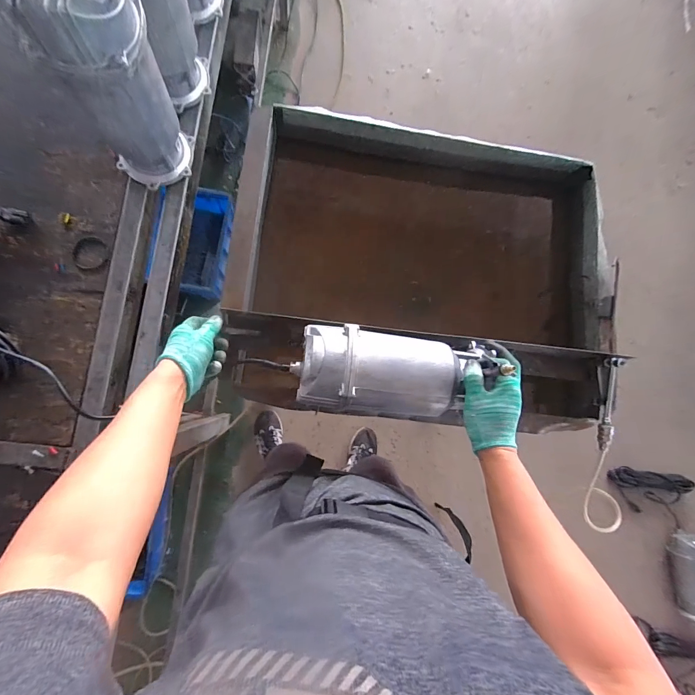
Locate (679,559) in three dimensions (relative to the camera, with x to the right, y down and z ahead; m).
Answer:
(1.385, 0.887, 1.485)

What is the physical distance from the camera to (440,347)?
21.54 inches

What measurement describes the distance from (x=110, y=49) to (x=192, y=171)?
263 mm

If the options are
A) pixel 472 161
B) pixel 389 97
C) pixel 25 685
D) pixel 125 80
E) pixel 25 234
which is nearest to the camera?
pixel 25 685

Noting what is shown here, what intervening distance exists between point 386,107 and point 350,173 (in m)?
1.290

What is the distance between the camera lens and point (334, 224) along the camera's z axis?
32.19 inches

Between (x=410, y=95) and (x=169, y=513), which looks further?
(x=410, y=95)

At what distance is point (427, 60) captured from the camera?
1.731 meters

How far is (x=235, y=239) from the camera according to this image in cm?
63.5

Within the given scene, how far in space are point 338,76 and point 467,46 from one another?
2.219 ft

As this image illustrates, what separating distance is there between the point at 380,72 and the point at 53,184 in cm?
171.8

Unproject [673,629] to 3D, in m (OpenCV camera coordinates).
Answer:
(1.378, 1.197, 1.506)

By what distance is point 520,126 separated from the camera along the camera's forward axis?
179.1 cm

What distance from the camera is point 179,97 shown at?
63.5 centimetres

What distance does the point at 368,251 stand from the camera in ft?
2.758

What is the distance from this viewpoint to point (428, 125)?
1838mm

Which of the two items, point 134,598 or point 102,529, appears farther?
point 134,598

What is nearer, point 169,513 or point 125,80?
point 125,80

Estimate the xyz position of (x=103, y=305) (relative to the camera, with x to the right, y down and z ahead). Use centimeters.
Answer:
(-42.4, -7.3, 57.6)

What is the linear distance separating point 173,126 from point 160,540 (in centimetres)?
135.9

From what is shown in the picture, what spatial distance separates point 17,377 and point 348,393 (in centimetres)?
54.1

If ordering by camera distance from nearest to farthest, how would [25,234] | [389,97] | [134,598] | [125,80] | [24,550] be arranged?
[24,550], [125,80], [25,234], [134,598], [389,97]

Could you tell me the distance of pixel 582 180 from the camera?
31.23 inches
